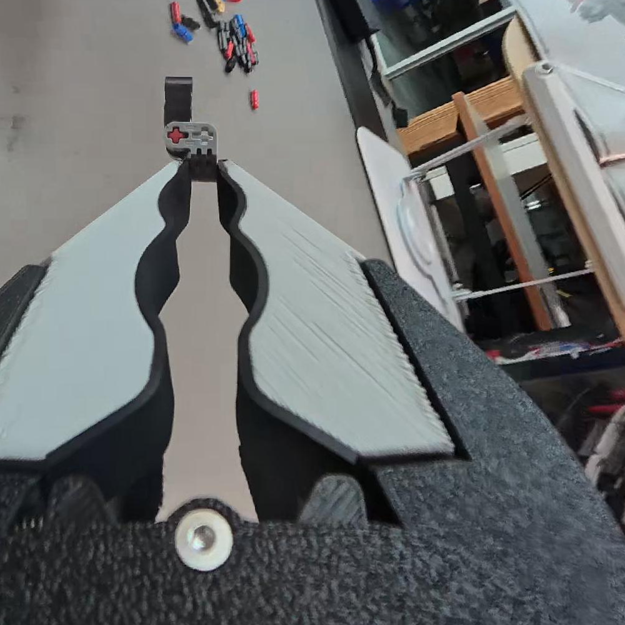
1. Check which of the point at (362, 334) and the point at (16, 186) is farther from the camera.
The point at (16, 186) lies farther out.
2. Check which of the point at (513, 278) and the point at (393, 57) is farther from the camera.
The point at (393, 57) lies farther out.
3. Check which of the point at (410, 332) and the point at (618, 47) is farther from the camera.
The point at (618, 47) lies farther out.
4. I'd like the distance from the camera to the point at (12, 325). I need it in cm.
I'd estimate 7.5 cm.
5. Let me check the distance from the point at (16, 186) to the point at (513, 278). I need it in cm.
Straight line: 184.6 cm.
